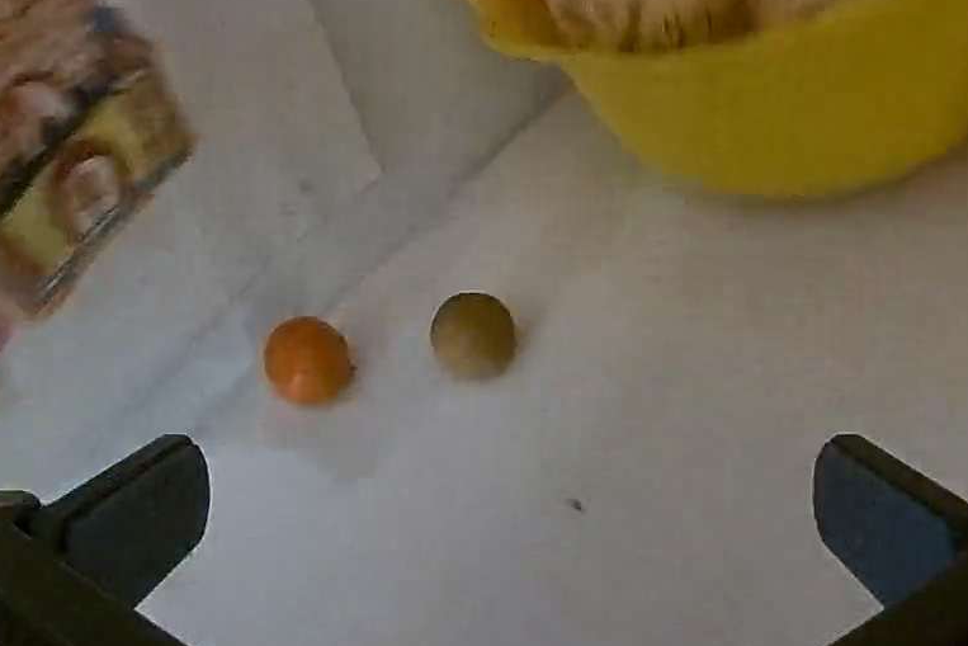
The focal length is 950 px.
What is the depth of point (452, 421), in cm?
32.6
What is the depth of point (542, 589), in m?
0.266
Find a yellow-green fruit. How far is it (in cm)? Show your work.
Position in the image: (475, 340)
Opposite edges: (475, 293), (475, 380)
Span in the image = 380 - 293 = 87 px
Actual span ≈ 3.1 cm
Distance = focal length · actual span / span in the image = 950 · 3.1 / 87 = 33.9 cm
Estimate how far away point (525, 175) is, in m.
0.411
